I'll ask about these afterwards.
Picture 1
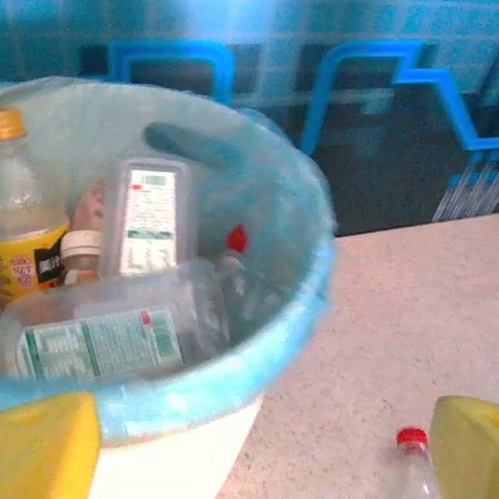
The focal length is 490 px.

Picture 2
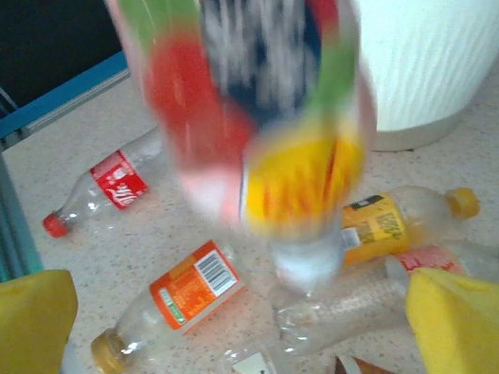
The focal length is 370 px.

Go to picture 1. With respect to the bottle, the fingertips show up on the right side of the frame.
